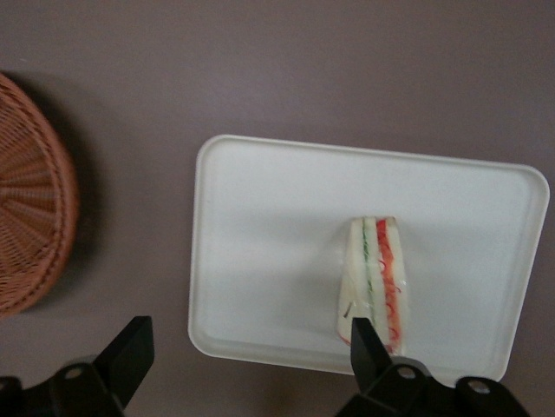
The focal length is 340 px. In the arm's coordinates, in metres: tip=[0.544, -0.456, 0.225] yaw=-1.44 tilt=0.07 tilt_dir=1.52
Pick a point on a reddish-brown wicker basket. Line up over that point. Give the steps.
Reddish-brown wicker basket: pixel (27, 225)
Spot straight below the gripper: (282, 229)
Gap right in the picture ≈ -0.299 m
Gap up in the picture ≈ 0.007 m
Picture right, in the arm's axes = (cos(yaw), sin(yaw)) = (cos(-1.44), sin(-1.44)) = (0.130, -0.991)
Picture up, in the arm's axes = (-sin(yaw), cos(yaw)) = (0.991, 0.130)
Move = gap right * picture right + gap up * picture up = -0.299 * (0.130, -0.991) + 0.007 * (0.991, 0.130) = (-0.032, 0.297) m
New position = tip + move = (0.544, -0.456) + (-0.032, 0.297) = (0.512, -0.159) m
Length of the move = sqrt((-0.032)^2 + 0.297^2) = 0.299 m
Already lined up (within 0.02 m)? 0.299 >= 0.02, so no
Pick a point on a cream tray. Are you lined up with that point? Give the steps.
Cream tray: pixel (260, 225)
Spot straight below the gripper: (282, 229)
Gap right in the picture ≈ -0.025 m
Gap up in the picture ≈ 0.004 m
Picture right, in the arm's axes = (cos(yaw), sin(yaw)) = (cos(-1.44), sin(-1.44)) = (0.130, -0.991)
Picture up, in the arm's axes = (-sin(yaw), cos(yaw)) = (0.991, 0.130)
Move = gap right * picture right + gap up * picture up = -0.025 * (0.130, -0.991) + 0.004 * (0.991, 0.130) = (0.001, 0.025) m
New position = tip + move = (0.544, -0.456) + (0.001, 0.025) = (0.545, -0.431) m
Length of the move = sqrt(0.001^2 + 0.025^2) = 0.025 m
Lined up (within 0.02 m)? 0.025 >= 0.02, so no
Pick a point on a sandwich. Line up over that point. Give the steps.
Sandwich: pixel (375, 281)
Spot straight below the gripper: (282, 229)
Gap right in the picture ≈ 0.094 m
Gap up in the picture ≈ -0.043 m
Picture right, in the arm's axes = (cos(yaw), sin(yaw)) = (cos(-1.44), sin(-1.44)) = (0.130, -0.991)
Picture up, in the arm's axes = (-sin(yaw), cos(yaw)) = (0.991, 0.130)
Move = gap right * picture right + gap up * picture up = 0.094 * (0.130, -0.991) + (-0.043) * (0.991, 0.130) = (-0.030, -0.099) m
New position = tip + move = (0.544, -0.456) + (-0.030, -0.099) = (0.514, -0.555) m
Length of the move = sqrt((-0.030)^2 + (-0.099)^2) = 0.103 m
Already lined up (within 0.02 m)? 0.103 >= 0.02, so no
